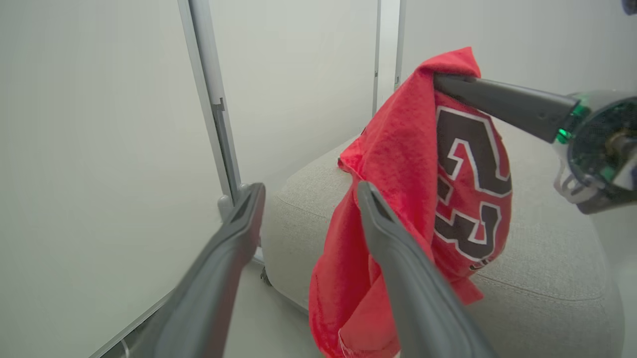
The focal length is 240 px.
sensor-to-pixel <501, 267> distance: 0.290m.
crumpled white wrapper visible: No.
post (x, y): <214, 110>
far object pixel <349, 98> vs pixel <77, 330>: Pixel <349, 98>.
